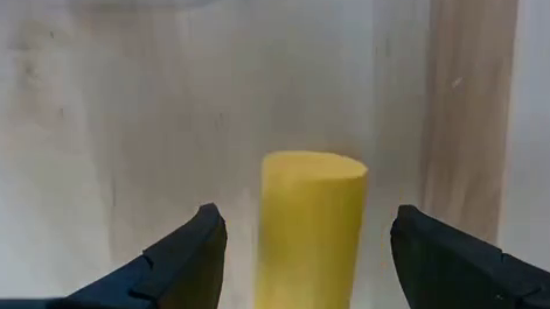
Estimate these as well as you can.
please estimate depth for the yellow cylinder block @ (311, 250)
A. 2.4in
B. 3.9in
B. 3.9in
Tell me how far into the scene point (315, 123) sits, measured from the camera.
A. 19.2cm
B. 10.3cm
B. 10.3cm
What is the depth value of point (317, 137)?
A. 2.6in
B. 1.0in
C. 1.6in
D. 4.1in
D. 4.1in
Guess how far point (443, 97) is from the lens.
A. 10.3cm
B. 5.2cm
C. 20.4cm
A. 10.3cm
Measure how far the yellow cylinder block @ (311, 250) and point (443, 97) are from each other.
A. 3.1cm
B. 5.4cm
B. 5.4cm
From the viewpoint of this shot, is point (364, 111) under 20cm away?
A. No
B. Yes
B. Yes
